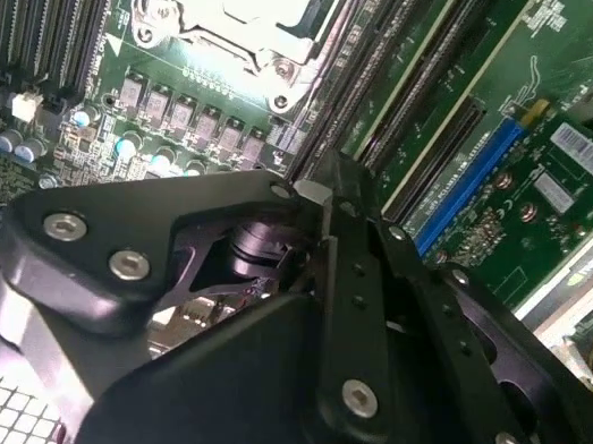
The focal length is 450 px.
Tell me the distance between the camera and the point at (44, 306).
Maybe 7.2 cm.
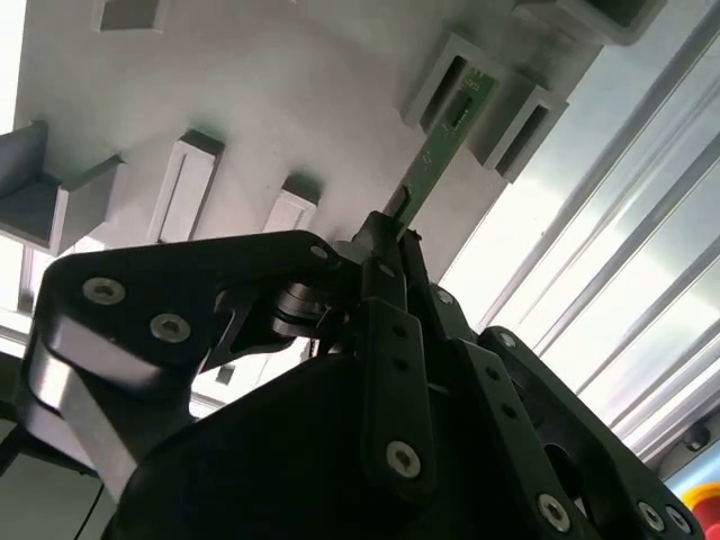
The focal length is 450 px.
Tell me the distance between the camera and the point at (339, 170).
Maybe 20.0 cm.
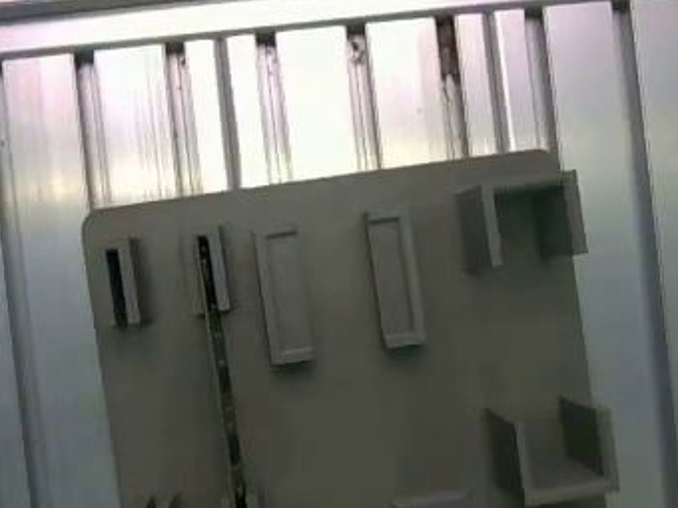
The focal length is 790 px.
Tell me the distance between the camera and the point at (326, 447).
Maybe 33.6 cm.
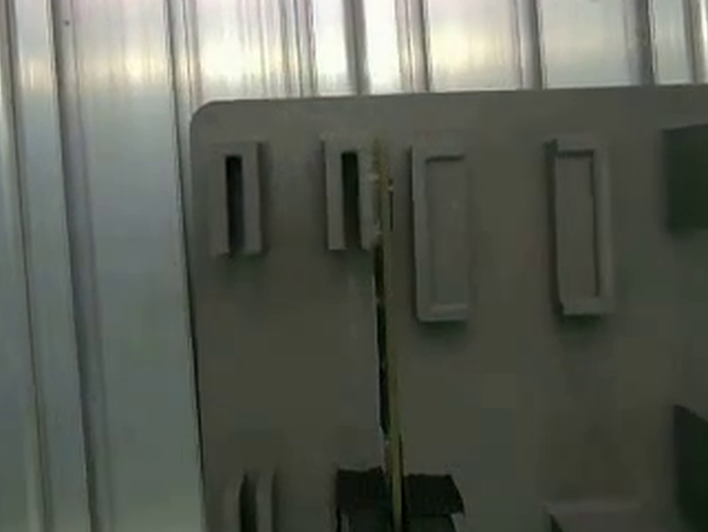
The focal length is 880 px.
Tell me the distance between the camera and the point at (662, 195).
Maybe 29.9 cm.
